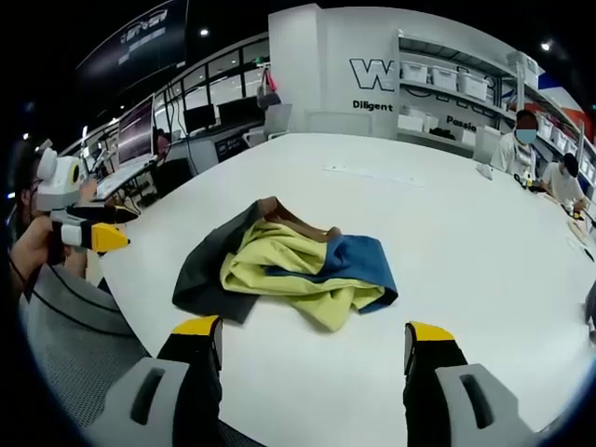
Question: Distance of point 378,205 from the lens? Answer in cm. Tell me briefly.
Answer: Close to 37.4 centimetres.

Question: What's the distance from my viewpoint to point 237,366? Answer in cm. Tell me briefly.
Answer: Maybe 15.4 centimetres.

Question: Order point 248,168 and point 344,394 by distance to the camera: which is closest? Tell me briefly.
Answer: Should be point 344,394.

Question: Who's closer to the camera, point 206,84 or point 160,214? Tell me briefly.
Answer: Point 160,214 is in front.

